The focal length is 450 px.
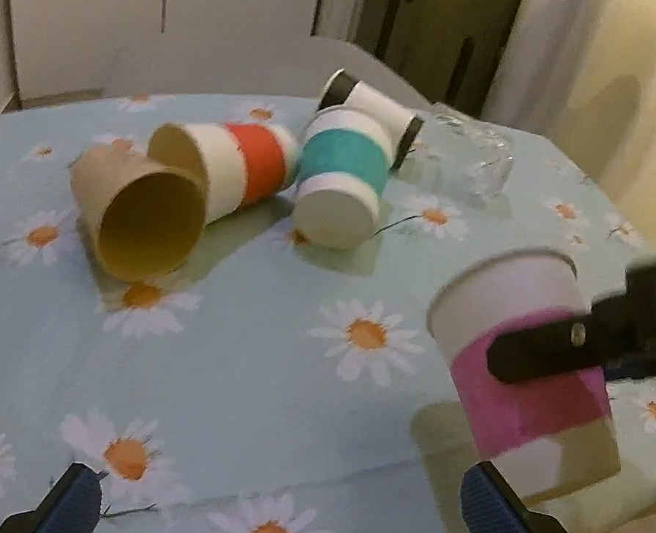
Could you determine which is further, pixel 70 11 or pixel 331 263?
pixel 70 11

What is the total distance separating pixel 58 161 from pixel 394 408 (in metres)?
0.332

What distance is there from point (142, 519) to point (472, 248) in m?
0.305

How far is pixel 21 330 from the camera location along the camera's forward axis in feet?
0.686

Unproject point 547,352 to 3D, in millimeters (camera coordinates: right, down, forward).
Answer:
(73, 26, 135)

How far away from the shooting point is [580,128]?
96.7cm

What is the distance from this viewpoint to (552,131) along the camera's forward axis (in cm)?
101.7

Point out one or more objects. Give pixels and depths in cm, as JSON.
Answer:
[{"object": "table", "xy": [209, 380], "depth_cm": 21.6}, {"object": "pink cup", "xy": [530, 411], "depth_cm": 14.1}]

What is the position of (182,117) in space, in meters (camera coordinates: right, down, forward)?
(-0.141, -0.154, 0.422)

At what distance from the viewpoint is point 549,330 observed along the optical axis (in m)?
0.134

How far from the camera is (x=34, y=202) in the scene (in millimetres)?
290

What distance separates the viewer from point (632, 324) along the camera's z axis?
105 millimetres

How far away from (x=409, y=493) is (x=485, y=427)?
2.59 inches

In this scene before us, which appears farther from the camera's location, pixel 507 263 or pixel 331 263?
pixel 331 263

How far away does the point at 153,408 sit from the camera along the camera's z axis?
0.197 metres

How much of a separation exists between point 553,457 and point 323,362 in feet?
0.451

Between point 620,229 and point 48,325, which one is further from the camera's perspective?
point 620,229

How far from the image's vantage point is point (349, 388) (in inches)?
9.14
